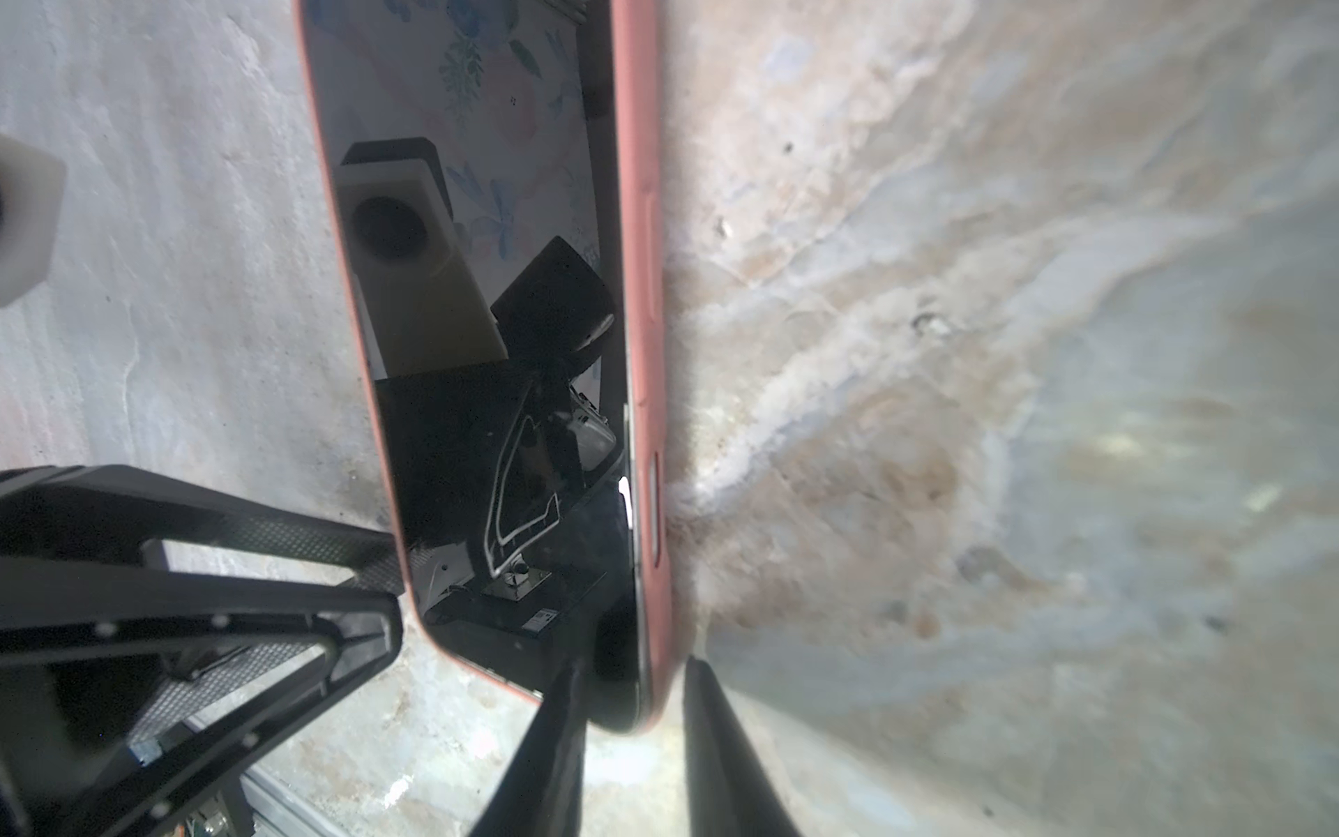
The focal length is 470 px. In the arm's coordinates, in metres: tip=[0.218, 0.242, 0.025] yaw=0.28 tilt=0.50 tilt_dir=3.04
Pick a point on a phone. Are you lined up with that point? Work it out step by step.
Phone: at (485, 109)
Going straight down, the gripper lands at: (630, 685)
Offset right in the image: about -0.032 m
Offset up in the image: about 0.102 m
Image right, in the arm's axes = (cos(yaw), sin(yaw)) = (cos(0.28), sin(0.28)) = (0.961, 0.276)
Image up, in the arm's axes = (-sin(yaw), cos(yaw)) = (-0.276, 0.961)
Move = offset right * image right + offset up * image up = -0.032 * (0.961, 0.276) + 0.102 * (-0.276, 0.961) = (-0.059, 0.089) m
New position = tip + move = (0.218, 0.242) + (-0.059, 0.089) = (0.159, 0.331) m
Distance to move = sqrt((-0.059)^2 + 0.089^2) = 0.107 m
Lined up (within 0.02 m)? 0.107 >= 0.02, so no
